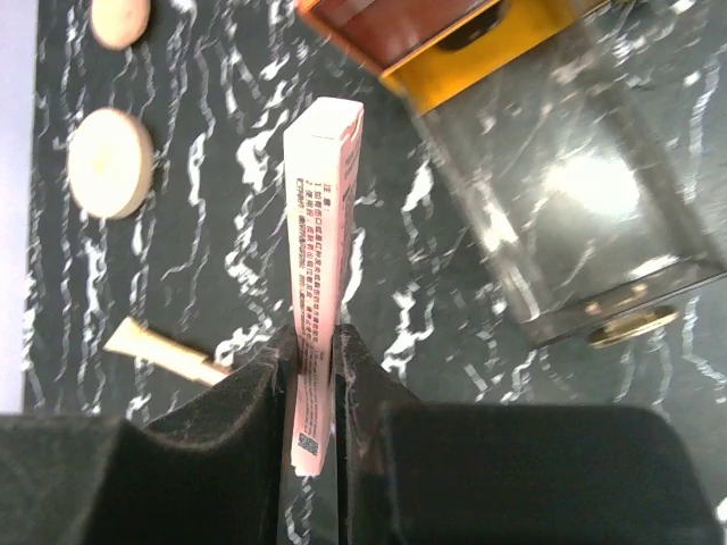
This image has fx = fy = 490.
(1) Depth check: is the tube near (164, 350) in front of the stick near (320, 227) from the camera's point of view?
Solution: no
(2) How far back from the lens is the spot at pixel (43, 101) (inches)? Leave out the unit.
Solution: 17
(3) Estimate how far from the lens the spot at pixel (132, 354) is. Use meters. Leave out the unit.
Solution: 0.41
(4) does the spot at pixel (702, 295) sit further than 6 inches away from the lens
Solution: yes
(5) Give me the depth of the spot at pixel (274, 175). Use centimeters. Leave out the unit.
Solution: 34
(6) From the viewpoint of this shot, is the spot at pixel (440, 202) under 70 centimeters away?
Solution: yes
